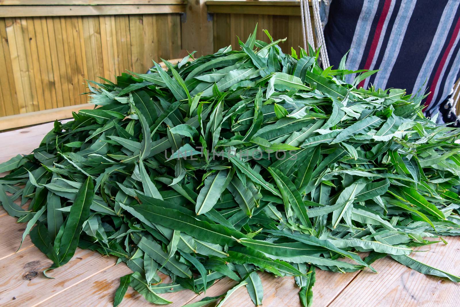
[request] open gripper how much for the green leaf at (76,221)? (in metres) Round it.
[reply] It measures about 0.02 metres.
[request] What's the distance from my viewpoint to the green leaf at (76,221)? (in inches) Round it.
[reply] Approximately 28 inches.
